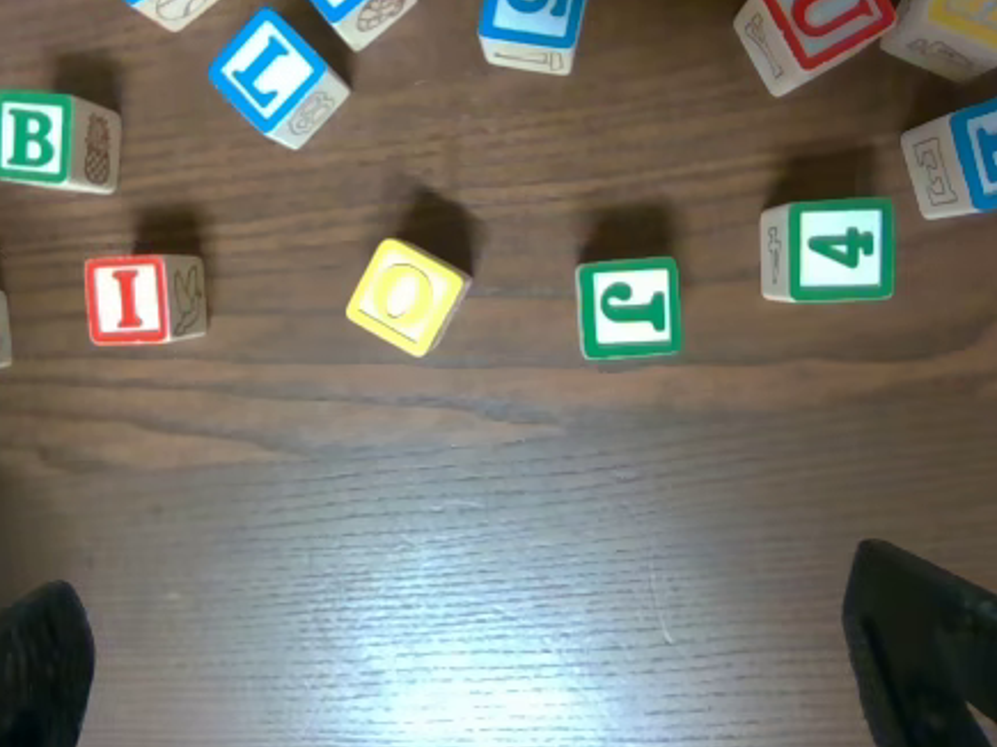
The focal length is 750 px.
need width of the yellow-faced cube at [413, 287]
Maybe 3.0 centimeters.
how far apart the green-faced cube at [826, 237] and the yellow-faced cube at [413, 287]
About 12.6 centimeters, straight-line.
